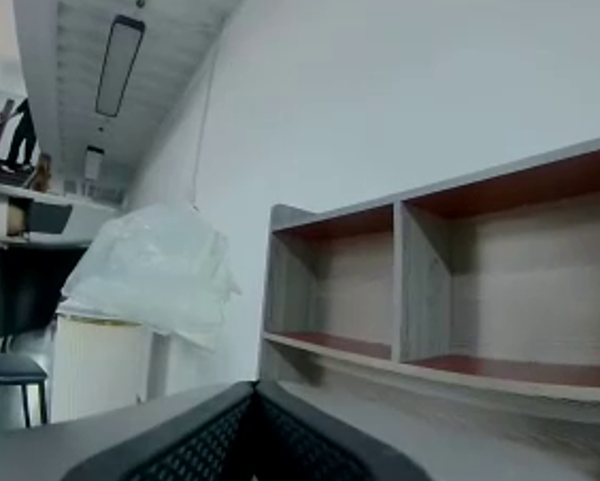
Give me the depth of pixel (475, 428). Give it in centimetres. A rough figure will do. Maybe 33 centimetres.
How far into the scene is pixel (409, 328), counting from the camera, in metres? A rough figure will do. About 0.33 metres from the camera.
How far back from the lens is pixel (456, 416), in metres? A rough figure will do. Maybe 0.35 metres.
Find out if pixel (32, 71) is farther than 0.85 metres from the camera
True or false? true
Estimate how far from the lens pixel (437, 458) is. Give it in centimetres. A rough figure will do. Around 36 centimetres.
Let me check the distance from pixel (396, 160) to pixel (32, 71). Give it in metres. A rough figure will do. About 2.33 metres, straight-line.
